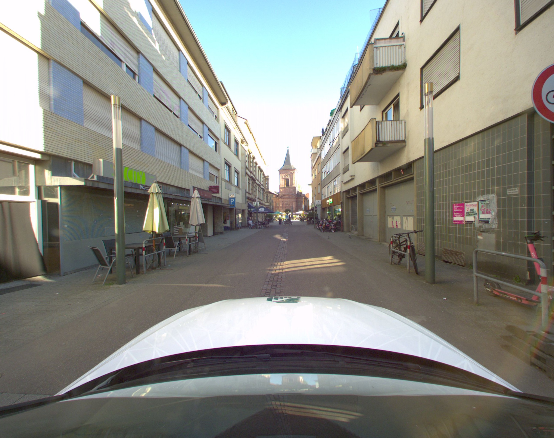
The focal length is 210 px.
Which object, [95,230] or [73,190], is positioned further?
[95,230]

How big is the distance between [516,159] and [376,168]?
741cm

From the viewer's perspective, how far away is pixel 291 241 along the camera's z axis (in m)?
13.5

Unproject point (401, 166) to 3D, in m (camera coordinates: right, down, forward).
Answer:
(5.44, -2.29, 9.36)

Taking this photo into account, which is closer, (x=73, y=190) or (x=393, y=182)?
(x=73, y=190)

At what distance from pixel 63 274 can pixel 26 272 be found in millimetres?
664

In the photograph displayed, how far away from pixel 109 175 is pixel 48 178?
1.31 meters

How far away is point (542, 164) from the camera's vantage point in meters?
4.27

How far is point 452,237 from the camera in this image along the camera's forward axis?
21.1ft

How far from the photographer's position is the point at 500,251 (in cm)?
312

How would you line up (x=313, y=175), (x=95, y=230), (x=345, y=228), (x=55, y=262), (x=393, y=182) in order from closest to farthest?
(x=55, y=262) < (x=95, y=230) < (x=393, y=182) < (x=345, y=228) < (x=313, y=175)

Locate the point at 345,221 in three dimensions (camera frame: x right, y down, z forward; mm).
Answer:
(5898, 298, 18950)

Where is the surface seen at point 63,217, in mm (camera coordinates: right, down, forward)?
(-5945, -14, 5679)

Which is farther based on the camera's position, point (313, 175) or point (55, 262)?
point (313, 175)

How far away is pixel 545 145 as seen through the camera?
167 inches

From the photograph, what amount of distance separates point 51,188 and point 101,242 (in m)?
2.02

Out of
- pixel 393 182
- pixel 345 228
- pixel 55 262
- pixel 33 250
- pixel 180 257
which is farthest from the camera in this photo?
pixel 345 228

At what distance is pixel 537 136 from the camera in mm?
4305

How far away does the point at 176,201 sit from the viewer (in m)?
12.0

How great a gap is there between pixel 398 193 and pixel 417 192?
7.57ft

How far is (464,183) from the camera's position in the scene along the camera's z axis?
19.4 feet

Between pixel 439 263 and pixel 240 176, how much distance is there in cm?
2441

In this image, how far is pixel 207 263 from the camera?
7.06 meters
